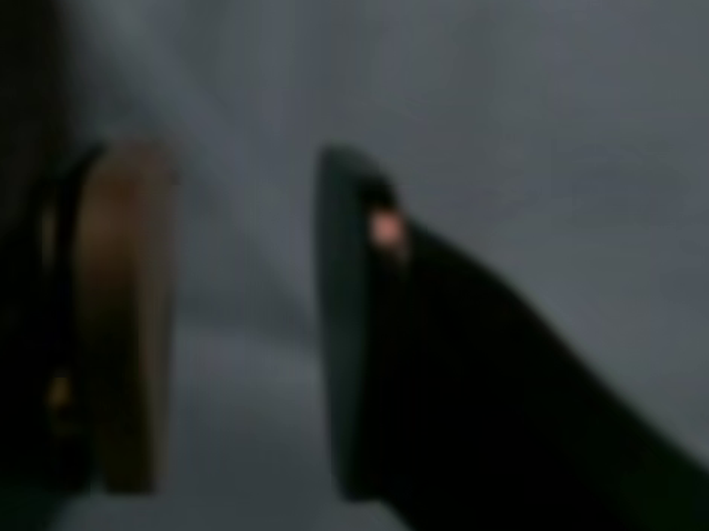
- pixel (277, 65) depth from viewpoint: 22.1cm
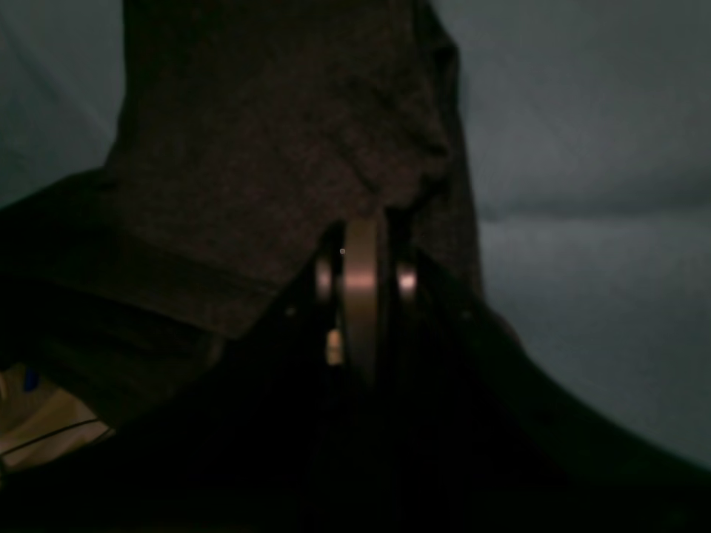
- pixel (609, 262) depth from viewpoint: 11.3cm
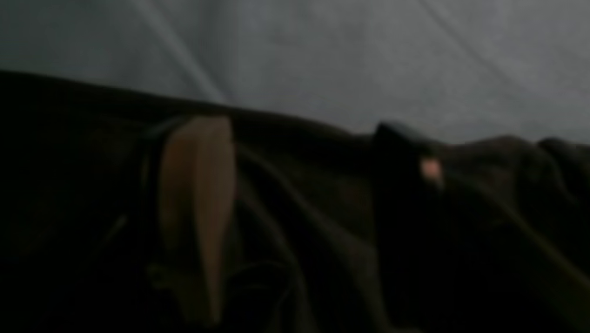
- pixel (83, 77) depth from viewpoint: 22.5cm
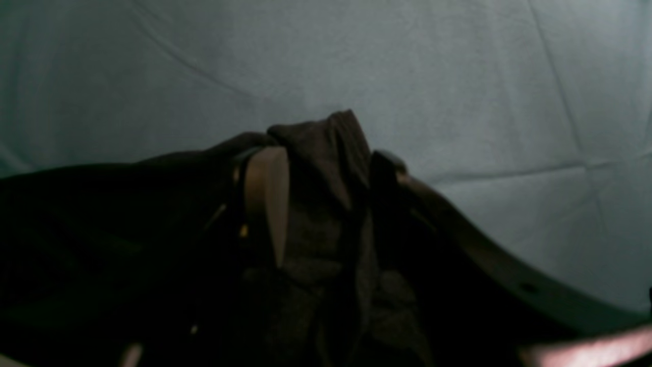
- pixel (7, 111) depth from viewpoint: 17.3cm
